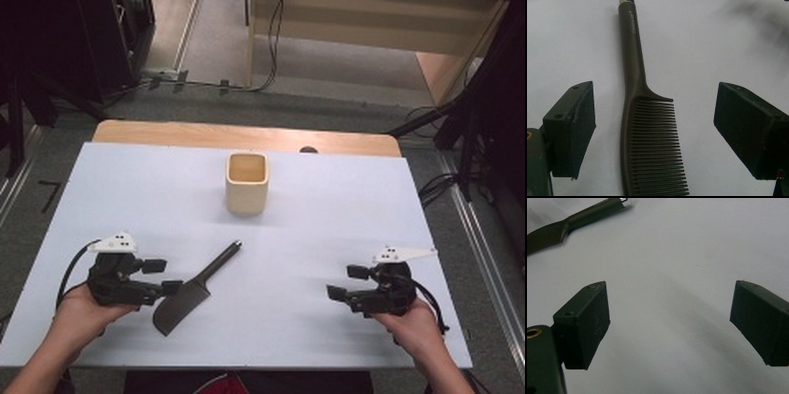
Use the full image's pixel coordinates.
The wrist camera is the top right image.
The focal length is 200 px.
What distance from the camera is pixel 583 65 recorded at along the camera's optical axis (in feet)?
0.55

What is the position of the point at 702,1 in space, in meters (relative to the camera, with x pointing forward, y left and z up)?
(0.319, -0.068, 0.150)

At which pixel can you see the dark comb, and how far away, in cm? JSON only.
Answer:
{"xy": [642, 121], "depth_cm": 16.2}

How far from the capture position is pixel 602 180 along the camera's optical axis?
13.3 centimetres

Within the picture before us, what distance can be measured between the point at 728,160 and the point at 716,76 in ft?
0.32

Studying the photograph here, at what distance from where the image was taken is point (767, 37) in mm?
349

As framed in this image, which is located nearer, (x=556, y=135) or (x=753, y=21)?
(x=556, y=135)

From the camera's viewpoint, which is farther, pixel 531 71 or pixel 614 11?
pixel 614 11

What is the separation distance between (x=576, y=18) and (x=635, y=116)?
0.382 feet

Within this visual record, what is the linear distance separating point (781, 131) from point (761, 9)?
0.39 m

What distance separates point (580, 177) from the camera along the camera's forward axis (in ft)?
0.42

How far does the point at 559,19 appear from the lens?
7.11 inches

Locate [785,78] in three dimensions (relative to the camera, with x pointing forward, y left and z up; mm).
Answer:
(308, -179, 29)

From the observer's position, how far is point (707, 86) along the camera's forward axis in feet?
0.74

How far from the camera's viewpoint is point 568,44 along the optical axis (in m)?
0.17

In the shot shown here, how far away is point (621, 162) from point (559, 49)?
0.11 m

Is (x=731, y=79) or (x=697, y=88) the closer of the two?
(x=697, y=88)

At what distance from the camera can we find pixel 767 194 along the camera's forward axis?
0.623ft
